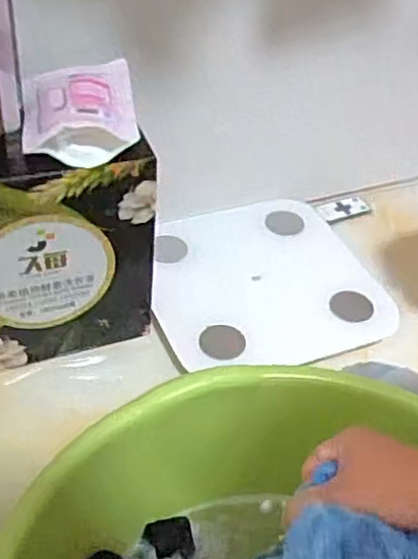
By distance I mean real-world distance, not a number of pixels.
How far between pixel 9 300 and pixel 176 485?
26.4 cm

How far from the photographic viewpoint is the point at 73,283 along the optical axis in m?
0.70

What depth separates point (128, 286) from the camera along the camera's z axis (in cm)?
73.4

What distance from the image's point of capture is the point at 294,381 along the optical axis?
0.56 m

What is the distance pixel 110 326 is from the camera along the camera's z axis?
0.76m

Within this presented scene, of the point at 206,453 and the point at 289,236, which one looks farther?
the point at 289,236

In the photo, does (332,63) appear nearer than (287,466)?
No

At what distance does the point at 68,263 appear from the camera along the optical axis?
2.221 ft

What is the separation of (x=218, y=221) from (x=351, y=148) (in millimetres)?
423

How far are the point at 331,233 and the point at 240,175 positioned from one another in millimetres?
298

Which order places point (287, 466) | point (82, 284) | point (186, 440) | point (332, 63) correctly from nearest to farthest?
point (186, 440) < point (287, 466) < point (82, 284) < point (332, 63)

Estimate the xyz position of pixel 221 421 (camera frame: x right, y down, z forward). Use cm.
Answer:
(1.1, 12.5, 56.1)

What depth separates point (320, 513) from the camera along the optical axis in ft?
1.09

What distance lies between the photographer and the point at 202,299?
836mm

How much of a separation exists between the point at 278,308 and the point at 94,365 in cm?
24.7

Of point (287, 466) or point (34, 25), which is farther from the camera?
point (34, 25)

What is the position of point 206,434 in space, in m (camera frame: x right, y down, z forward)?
(-0.002, 0.137, 0.562)

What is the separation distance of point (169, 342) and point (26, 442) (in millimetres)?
209

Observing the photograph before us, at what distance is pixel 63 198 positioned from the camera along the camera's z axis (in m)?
0.62

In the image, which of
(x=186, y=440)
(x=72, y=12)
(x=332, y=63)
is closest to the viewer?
(x=186, y=440)

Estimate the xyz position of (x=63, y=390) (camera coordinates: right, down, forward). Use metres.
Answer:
(-0.178, 0.135, 0.776)

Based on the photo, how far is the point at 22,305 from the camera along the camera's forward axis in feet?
2.26

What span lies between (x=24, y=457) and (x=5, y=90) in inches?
16.24
